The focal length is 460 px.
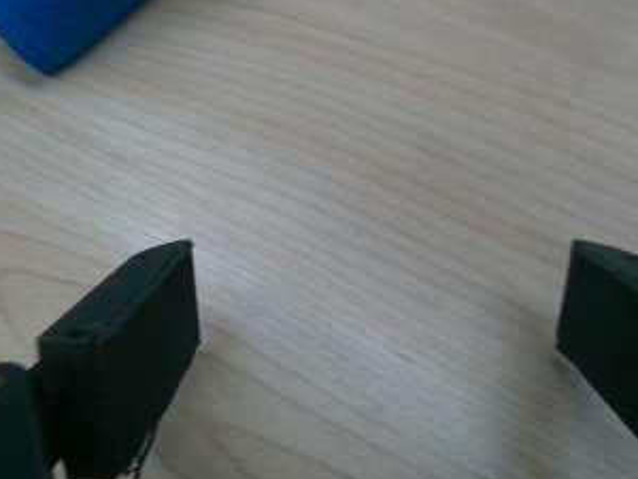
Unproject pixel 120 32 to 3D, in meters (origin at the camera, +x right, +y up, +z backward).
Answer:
(-0.067, 0.070, -0.158)

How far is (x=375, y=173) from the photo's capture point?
12.8 centimetres

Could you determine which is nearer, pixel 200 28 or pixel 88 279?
pixel 88 279

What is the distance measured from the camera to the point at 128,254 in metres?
0.119

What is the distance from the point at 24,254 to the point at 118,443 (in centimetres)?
7.7

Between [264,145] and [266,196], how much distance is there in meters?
0.018

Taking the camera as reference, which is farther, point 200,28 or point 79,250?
point 200,28

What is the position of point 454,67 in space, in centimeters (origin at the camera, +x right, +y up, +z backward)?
(4.4, 5.6, -14.7)

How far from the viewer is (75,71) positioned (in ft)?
0.491

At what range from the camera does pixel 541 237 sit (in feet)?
0.385

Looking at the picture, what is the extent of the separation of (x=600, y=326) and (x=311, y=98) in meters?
0.101

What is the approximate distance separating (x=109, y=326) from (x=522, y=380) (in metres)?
0.085

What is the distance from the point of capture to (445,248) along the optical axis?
11.7cm

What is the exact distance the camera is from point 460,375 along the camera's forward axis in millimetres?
102

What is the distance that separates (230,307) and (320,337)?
0.023 metres

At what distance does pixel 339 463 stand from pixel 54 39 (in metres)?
0.145

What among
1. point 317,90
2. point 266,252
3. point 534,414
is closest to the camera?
point 534,414

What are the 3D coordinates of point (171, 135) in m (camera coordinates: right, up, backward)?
(-0.043, 0.030, -0.136)

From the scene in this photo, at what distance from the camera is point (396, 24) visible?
157mm

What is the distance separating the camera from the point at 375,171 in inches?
5.06

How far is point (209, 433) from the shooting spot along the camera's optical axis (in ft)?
0.324

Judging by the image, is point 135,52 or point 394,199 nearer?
point 394,199

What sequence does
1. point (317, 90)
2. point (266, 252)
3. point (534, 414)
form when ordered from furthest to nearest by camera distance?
point (317, 90), point (266, 252), point (534, 414)
